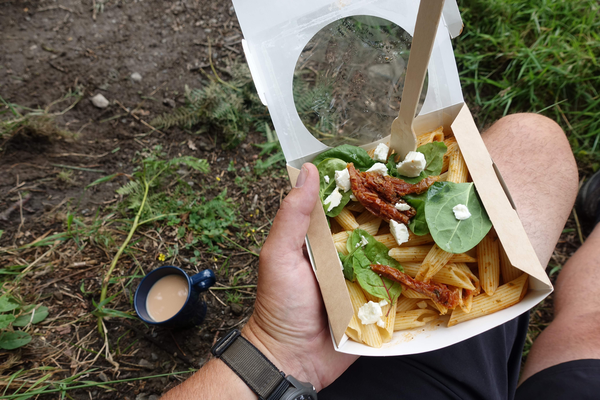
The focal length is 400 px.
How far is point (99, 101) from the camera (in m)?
0.940
